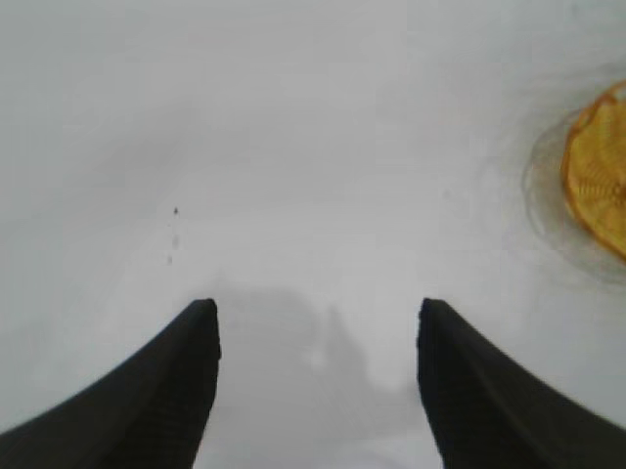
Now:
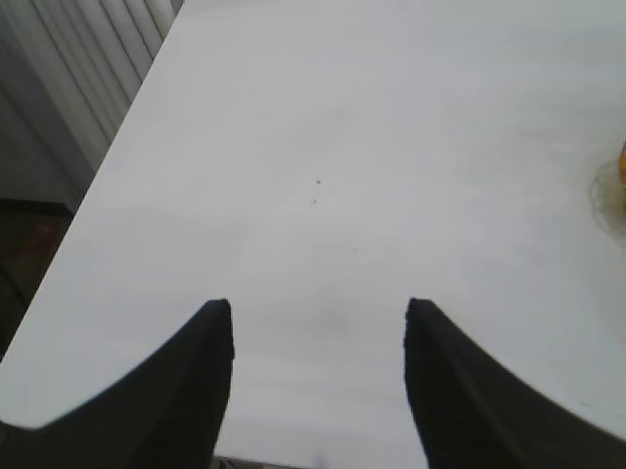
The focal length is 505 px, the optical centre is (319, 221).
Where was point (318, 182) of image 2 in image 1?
[175, 211]
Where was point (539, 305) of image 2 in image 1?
hidden
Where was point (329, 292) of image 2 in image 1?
hidden
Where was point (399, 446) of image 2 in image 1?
out of view
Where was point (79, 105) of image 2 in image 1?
out of view
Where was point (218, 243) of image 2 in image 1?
[59, 326]
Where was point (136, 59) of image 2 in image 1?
out of view
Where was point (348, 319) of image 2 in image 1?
[237, 412]
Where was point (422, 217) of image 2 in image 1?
[316, 248]
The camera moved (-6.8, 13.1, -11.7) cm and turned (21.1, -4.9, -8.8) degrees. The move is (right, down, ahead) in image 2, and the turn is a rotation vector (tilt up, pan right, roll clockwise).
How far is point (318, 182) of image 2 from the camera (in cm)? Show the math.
Match in image 1: (175, 211)
Lens distortion: small
Without the rotation = (175, 211) rotated by (-21.1, 4.9, 8.8) degrees = (203, 382)
Shift in y = 382 - 182 = 200 px
Pixels from centre = 382 - 221 = 161 px
Depth = (focal length * move down - pixels from centre * move ahead) / shift = (505 * 13.1 - 161 * (-11.7)) / 200 = (6615.5 - (-1883.7)) / 200 = 8499.2 / 200 = 42.5 cm
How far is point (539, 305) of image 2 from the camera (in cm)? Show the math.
Match in image 1: hidden, so can't triangulate
Depth by eye ≈ 35.2 cm
